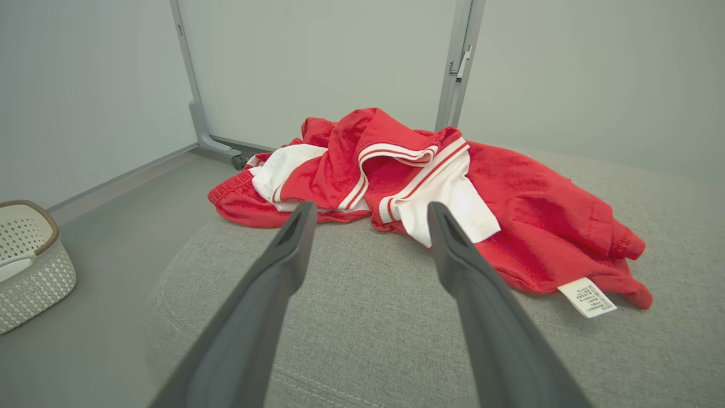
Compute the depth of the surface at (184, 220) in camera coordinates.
It's roughly 84.4 cm from the lens.
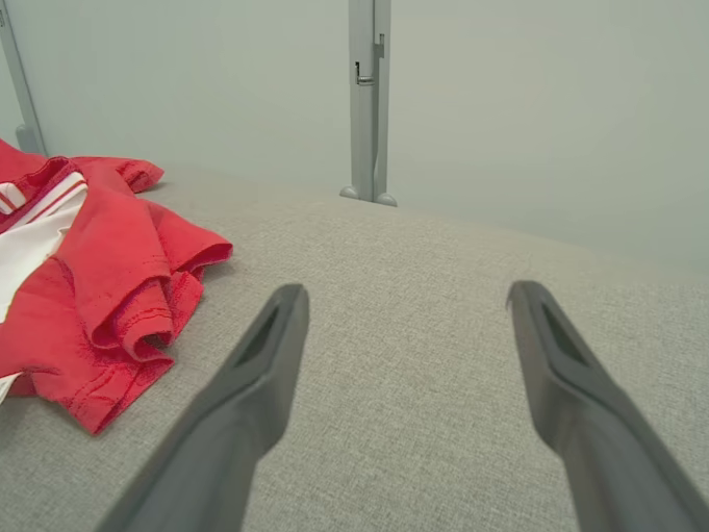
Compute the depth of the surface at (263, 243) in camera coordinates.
It's roughly 42.2 cm from the lens.
